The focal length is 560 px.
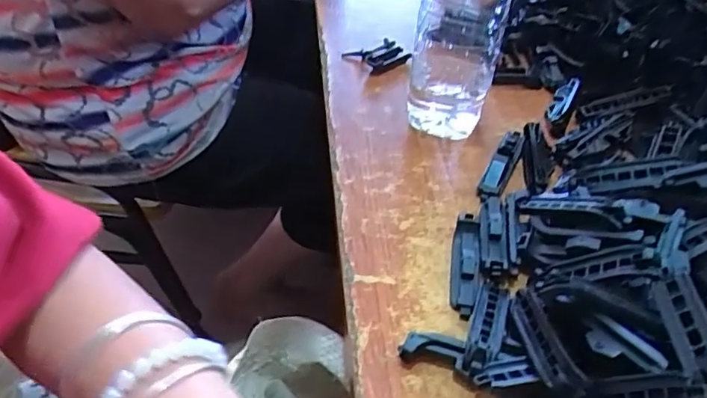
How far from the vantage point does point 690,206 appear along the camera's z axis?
0.332 m

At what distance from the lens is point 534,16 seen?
1.821 ft

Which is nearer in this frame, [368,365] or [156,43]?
[368,365]

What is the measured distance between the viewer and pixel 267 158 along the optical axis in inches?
25.79

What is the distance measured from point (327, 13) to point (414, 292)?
37.1 cm

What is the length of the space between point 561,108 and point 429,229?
177mm

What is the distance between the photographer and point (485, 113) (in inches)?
19.23

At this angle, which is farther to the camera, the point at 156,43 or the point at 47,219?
the point at 156,43

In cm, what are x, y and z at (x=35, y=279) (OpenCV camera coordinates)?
(-14.6, 3.7, 25.8)

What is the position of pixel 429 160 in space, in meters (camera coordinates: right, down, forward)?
(0.061, -0.031, 0.451)

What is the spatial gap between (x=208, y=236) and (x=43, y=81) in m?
0.376

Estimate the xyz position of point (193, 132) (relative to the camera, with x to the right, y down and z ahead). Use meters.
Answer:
(-0.180, -0.074, 0.634)

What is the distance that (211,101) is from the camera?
0.644m

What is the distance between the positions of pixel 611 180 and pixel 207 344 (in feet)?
0.915

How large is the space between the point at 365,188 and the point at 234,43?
372mm

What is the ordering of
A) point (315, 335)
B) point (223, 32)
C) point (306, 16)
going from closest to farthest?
point (315, 335) < point (223, 32) < point (306, 16)

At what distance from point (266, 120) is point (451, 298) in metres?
0.420

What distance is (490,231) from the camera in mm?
383

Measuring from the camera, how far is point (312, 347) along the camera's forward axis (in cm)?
37.9

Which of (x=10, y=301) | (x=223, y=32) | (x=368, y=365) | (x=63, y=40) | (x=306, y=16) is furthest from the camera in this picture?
(x=306, y=16)

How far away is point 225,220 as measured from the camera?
2.856 ft

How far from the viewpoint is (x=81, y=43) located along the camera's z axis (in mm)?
551
